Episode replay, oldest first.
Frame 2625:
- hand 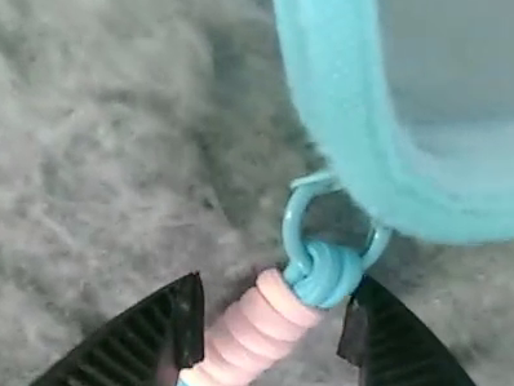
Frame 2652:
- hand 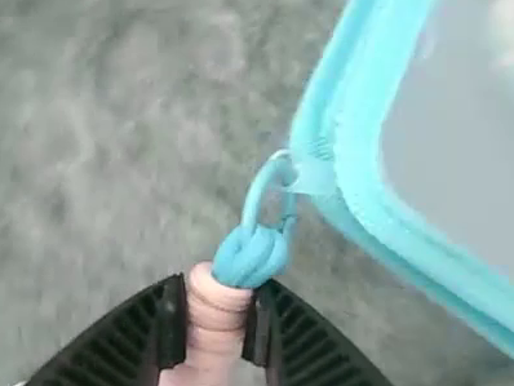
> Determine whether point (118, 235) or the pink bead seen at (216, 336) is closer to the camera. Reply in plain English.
Of point (118, 235) and the pink bead seen at (216, 336), the lower depth value goes to the pink bead seen at (216, 336).
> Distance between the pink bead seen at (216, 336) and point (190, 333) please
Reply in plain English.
Measured in 3D, the distance from the pink bead seen at (216, 336) to point (190, 333) is 0.6 cm.
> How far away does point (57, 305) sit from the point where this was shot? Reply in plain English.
The range from the camera to point (57, 305) is 21.6 cm.
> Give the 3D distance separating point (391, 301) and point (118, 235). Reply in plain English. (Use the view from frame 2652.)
The estimated distance from point (118, 235) to point (391, 301) is 11.1 cm.
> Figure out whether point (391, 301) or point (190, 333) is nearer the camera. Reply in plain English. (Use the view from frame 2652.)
Looking at point (190, 333) and point (391, 301), the camera sits closer to point (190, 333).
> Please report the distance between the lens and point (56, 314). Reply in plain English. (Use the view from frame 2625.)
The range from the camera to point (56, 314) is 13.8 cm.
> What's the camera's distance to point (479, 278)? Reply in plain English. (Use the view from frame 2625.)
Measured from the camera, point (479, 278) is 12.8 cm away.
